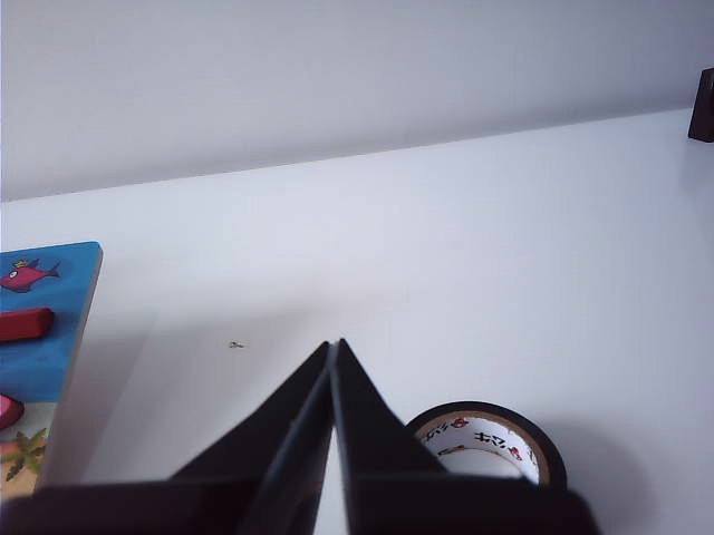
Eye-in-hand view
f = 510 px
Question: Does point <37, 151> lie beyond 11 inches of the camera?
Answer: yes

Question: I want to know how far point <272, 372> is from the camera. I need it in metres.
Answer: Close to 0.270 metres.

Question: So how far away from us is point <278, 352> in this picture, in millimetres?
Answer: It's 282 millimetres away.

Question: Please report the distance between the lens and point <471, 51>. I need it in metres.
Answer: Approximately 0.510 metres.

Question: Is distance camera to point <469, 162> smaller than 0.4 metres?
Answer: no

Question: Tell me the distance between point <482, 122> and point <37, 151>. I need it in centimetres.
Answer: The distance is about 46.4 centimetres.

